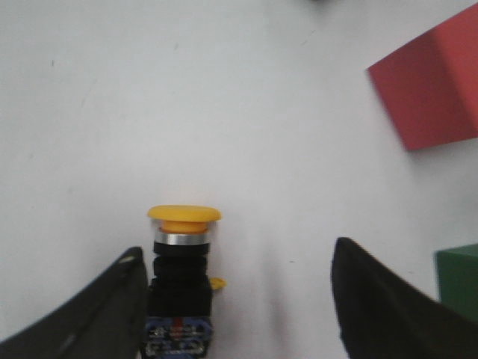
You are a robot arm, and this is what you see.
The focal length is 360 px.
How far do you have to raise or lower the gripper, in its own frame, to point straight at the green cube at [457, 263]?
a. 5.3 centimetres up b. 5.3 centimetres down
b. 5.3 centimetres down
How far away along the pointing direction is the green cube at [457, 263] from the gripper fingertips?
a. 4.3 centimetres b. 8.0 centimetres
b. 8.0 centimetres
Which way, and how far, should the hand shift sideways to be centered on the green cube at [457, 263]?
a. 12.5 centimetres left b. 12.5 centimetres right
b. 12.5 centimetres right
